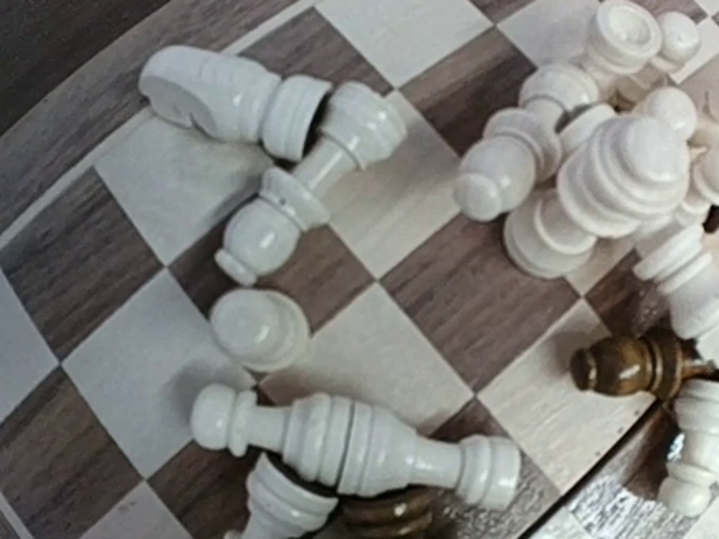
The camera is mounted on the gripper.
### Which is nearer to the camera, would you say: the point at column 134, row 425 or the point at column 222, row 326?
the point at column 222, row 326

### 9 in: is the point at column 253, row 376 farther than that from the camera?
nope

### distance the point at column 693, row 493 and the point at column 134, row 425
approximately 4.4 in

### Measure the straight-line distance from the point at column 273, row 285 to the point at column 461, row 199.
approximately 1.6 in

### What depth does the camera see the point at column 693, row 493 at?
approximately 3.6 in

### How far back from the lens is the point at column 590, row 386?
approximately 3.8 in

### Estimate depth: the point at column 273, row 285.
approximately 4.2 in

